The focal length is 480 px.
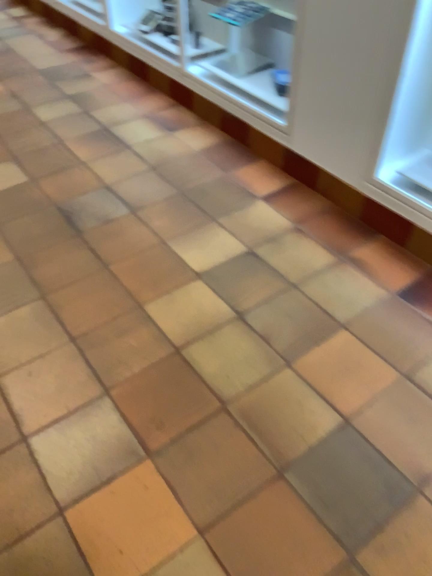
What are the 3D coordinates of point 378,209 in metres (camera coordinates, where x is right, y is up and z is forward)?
(0.65, 0.29, 1.93)

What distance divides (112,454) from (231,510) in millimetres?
350

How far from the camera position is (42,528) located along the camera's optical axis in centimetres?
118

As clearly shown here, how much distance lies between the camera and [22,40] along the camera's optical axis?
3648 millimetres

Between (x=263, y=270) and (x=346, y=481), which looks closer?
(x=346, y=481)

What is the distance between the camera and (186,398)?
4.72 ft

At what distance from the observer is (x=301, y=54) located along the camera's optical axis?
1.95 metres

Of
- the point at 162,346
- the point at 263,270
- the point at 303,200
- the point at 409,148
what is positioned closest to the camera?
the point at 162,346

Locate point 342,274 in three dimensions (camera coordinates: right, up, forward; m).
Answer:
(0.47, 0.03, 1.81)

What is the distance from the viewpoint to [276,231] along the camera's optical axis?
78.5 inches

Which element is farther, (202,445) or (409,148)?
(409,148)

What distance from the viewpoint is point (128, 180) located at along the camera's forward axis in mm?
2273

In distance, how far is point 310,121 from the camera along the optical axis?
81.3 inches

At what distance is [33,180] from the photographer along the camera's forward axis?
2287mm

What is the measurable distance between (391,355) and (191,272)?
76cm

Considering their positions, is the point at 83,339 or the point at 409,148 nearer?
the point at 83,339

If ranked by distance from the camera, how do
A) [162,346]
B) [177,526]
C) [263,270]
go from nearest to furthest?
[177,526] < [162,346] < [263,270]

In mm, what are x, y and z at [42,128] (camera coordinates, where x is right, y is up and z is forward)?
(-945, 842, 2654)

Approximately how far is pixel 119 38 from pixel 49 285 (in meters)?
2.13

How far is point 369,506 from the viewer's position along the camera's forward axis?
1.21 meters

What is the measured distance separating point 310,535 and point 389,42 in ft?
4.97

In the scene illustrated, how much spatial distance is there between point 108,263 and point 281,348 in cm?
75

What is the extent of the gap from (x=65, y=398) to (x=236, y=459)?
0.53m
